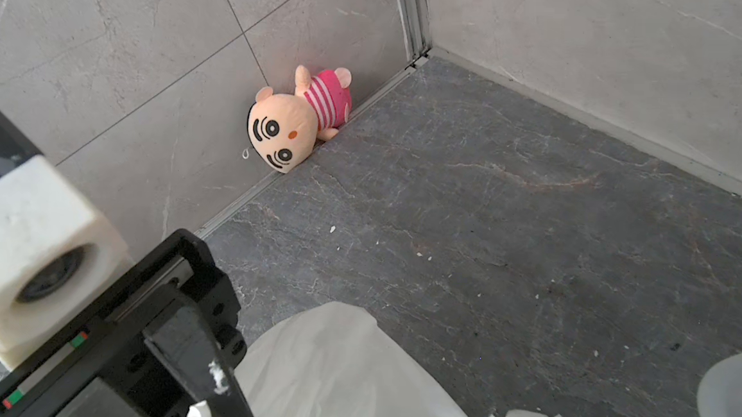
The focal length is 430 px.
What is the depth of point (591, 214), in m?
0.48
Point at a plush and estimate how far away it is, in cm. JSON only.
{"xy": [297, 120], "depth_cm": 65.4}
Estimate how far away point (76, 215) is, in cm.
10.6
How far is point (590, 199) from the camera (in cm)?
49.2
